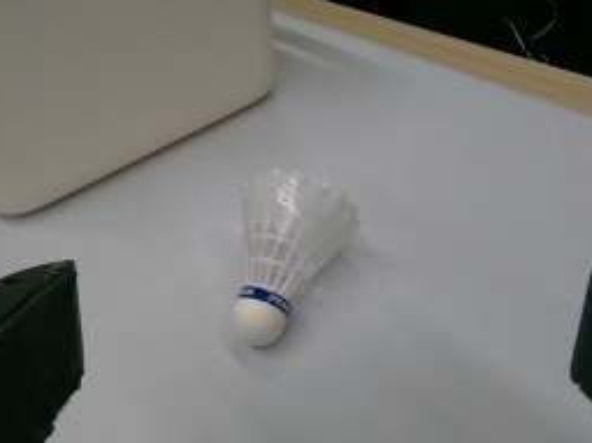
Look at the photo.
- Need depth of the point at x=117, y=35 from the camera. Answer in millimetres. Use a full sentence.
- The camera is separated from the point at x=117, y=35 by 294 mm.
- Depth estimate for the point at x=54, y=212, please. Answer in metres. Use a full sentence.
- From the lens, the point at x=54, y=212 is about 0.326 m away.
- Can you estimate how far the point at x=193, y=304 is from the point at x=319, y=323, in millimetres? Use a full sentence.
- The vector from the point at x=319, y=323 to the point at x=193, y=304 has a length of 66 mm.
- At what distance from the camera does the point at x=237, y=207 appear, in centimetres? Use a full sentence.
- Along the camera's viewing axis, the point at x=237, y=207 is 31.5 cm out.
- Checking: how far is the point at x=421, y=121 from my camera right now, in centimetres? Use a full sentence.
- The point at x=421, y=121 lies at roughly 36.8 cm from the camera.
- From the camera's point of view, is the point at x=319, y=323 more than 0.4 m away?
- No
